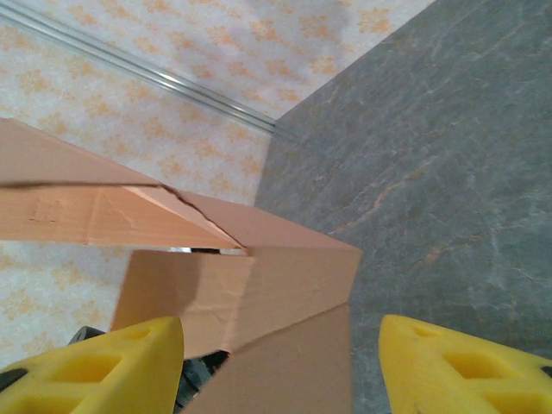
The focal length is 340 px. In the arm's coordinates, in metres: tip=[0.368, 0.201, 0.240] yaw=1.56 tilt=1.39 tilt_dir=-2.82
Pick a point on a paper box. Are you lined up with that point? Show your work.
Paper box: pixel (285, 312)
Spot straight below the gripper: right of the image
Error right in the image ≈ -0.055 m
Error up in the image ≈ 0.034 m
Image right, in the arm's axes = (cos(yaw), sin(yaw)) = (cos(1.56), sin(1.56)) = (0.011, 1.000)
Image up, in the arm's axes = (-sin(yaw), cos(yaw)) = (-1.000, 0.011)
Move = error right · image right + error up · image up = -0.055 · (0.011, 1.000) + 0.034 · (-1.000, 0.011) = (-0.035, -0.055) m
Goal = tip + move = (0.368, 0.201) + (-0.035, -0.055) = (0.333, 0.146) m
Distance to move = √((-0.035)² + (-0.055)²) = 0.065 m
Lined up (within 0.02 m)? 0.065 ≥ 0.02, so no
